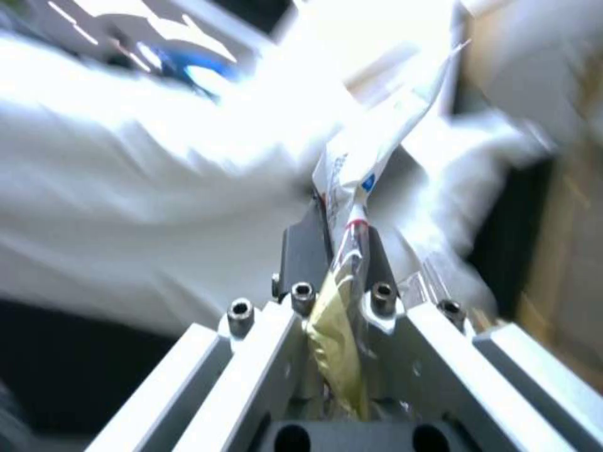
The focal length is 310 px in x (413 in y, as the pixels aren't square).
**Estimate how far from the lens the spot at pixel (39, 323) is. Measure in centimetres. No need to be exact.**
It's roughly 38 centimetres from the lens.

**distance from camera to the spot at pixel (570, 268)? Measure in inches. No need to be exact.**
Its depth is about 22 inches.

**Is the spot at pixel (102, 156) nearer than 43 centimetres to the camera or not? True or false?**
true

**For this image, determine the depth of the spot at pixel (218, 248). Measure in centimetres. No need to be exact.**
The spot at pixel (218, 248) sits about 40 centimetres away.

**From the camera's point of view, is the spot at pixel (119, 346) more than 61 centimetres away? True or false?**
false

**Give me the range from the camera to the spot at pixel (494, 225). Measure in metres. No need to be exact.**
Roughly 0.68 metres.

